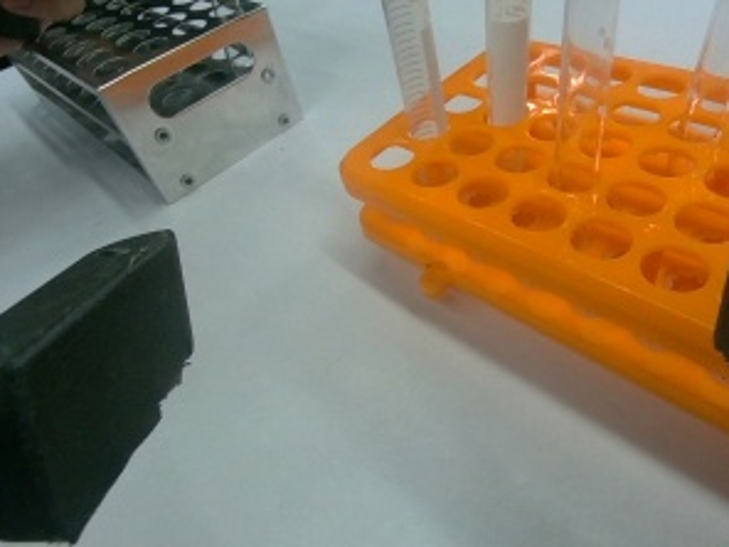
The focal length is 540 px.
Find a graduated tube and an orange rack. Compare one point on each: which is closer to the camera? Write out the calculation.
Graduated tube: at (503, 70), depth ≈ 19.9 cm
Orange rack: at (599, 259), depth ≈ 15.6 cm
Comparison: 15.6 < 19.9
Closer: orange rack
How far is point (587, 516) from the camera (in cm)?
15.4
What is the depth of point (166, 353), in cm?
8.0
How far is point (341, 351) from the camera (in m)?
0.212
